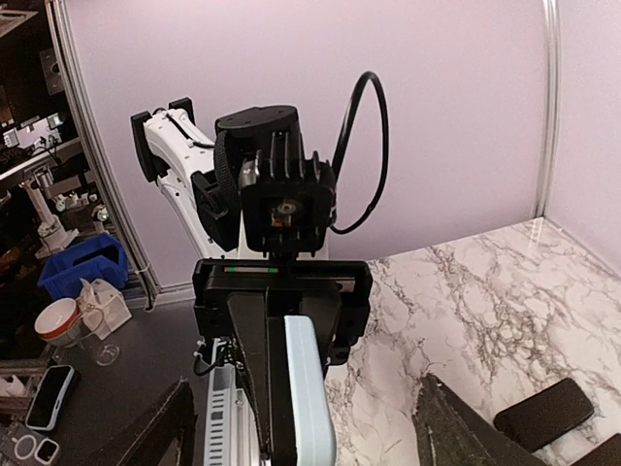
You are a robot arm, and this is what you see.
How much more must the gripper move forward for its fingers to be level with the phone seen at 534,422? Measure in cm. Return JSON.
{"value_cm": 11}
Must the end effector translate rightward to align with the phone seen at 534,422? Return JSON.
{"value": true}
